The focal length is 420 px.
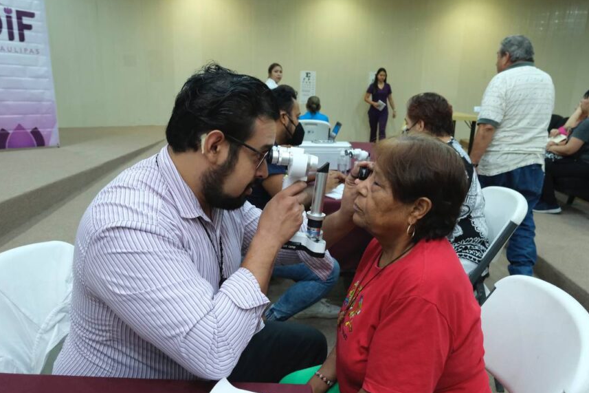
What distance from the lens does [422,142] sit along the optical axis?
100 cm

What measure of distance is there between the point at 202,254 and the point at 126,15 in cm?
738

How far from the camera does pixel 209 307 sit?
2.78ft

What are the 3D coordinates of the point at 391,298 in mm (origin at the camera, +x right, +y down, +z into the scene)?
(212, 222, 899)

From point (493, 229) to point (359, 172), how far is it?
113 cm

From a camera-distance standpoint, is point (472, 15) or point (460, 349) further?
point (472, 15)

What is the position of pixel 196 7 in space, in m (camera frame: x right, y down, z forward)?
(-1.70, -3.32, 7.55)

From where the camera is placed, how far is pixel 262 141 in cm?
105

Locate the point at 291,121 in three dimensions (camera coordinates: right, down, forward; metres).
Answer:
(-0.01, -0.44, 2.46)

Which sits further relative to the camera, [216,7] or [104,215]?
[216,7]

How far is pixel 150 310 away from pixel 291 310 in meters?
1.41

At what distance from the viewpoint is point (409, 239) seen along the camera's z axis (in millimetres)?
1041

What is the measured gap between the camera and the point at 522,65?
2691mm

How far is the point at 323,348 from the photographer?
1412 mm

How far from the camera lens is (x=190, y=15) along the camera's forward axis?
24.8ft

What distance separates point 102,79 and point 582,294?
740cm

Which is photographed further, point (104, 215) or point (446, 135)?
point (446, 135)

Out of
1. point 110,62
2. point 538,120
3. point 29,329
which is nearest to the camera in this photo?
point 29,329

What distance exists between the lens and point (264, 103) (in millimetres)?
1059

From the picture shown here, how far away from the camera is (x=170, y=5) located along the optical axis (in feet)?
24.4

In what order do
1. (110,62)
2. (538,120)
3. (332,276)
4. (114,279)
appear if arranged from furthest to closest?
(110,62)
(538,120)
(332,276)
(114,279)

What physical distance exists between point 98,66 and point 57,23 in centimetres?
80

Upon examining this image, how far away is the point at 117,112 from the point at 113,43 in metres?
1.14
